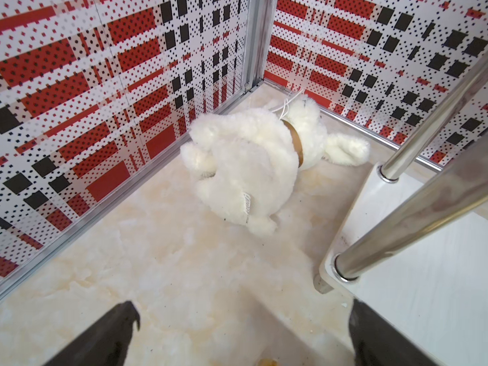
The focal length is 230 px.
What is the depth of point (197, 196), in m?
0.351
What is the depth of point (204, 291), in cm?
28.0
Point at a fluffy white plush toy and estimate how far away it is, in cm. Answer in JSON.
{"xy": [247, 152], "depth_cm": 25.4}
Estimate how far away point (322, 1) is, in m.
0.419
